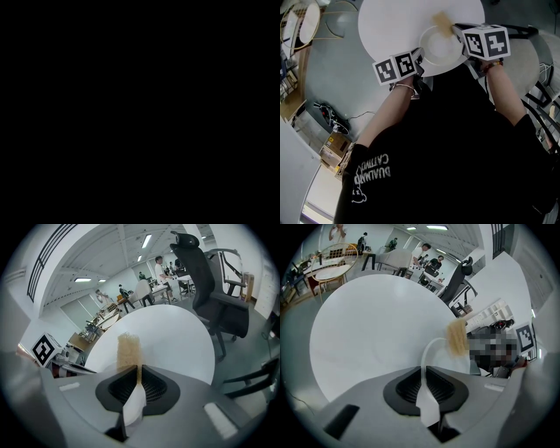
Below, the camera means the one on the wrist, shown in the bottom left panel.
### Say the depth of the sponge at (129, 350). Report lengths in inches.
4.9

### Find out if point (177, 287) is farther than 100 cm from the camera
yes

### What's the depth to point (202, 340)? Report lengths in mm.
123

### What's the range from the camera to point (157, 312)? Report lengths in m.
0.296

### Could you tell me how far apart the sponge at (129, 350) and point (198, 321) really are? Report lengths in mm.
205

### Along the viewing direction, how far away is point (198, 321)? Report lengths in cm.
15.9

